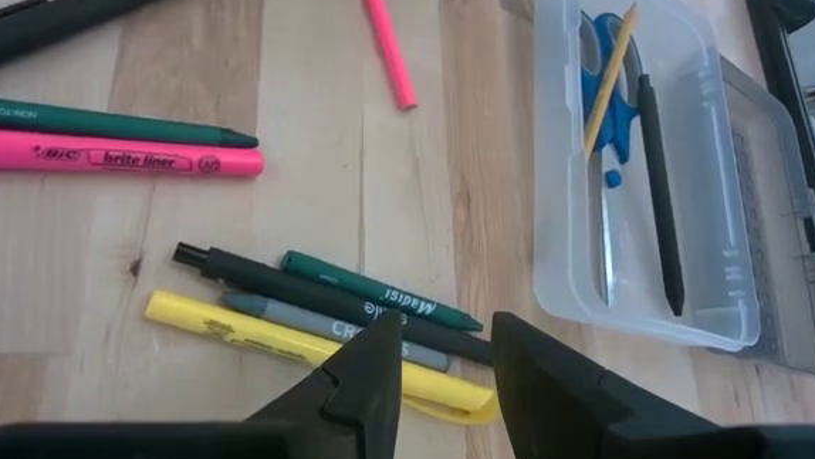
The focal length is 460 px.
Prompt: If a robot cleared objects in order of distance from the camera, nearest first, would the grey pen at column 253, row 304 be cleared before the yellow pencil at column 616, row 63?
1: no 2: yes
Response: 2

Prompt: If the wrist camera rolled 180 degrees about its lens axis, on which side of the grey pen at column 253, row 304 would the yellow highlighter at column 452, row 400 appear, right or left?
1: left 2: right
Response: 1

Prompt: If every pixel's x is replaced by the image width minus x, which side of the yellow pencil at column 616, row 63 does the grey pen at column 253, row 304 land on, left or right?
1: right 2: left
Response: 1

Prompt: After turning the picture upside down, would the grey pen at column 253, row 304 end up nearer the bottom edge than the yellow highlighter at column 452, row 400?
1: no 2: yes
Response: 2

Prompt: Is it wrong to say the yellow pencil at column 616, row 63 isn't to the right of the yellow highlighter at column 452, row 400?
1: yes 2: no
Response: 1

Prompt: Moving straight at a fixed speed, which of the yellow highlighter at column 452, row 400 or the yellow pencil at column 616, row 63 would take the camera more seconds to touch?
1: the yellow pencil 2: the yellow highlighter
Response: 1

